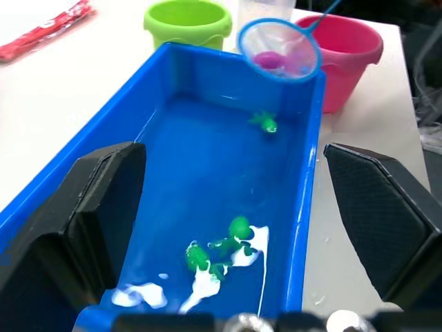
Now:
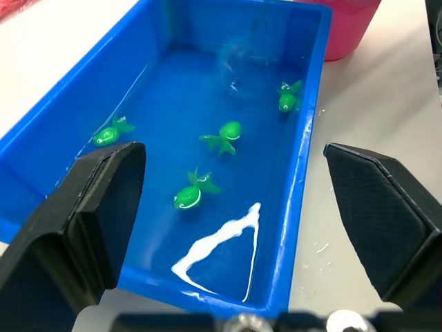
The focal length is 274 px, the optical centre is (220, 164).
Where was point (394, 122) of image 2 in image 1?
hidden
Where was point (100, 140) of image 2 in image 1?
hidden
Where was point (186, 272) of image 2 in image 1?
hidden
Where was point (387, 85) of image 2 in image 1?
[375, 142]
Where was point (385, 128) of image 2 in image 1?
hidden
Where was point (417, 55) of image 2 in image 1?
[401, 115]
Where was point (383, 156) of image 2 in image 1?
on the gripper
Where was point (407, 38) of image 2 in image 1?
[392, 98]
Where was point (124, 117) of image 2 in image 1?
hidden
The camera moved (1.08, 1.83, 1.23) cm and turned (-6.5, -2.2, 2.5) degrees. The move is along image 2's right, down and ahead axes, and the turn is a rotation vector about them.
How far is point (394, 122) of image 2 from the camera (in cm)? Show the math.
In image 1: hidden, so can't triangulate
Estimated depth ≈ 28.5 cm
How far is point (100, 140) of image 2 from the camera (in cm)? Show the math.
In image 1: hidden, so can't triangulate
Estimated depth ≈ 24.4 cm
